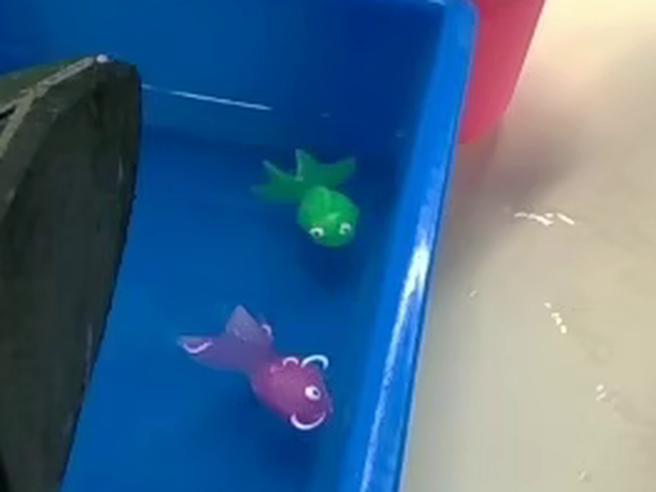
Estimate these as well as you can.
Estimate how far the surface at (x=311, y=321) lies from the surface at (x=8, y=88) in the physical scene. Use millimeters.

210 mm

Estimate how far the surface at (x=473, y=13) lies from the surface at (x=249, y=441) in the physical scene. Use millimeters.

140 mm

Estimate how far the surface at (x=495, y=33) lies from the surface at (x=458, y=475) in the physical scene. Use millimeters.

147 mm

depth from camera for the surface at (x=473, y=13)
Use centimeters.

29.1 cm

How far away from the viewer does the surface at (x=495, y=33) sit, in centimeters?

32.4 cm

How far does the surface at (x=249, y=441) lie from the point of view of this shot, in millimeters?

252 mm

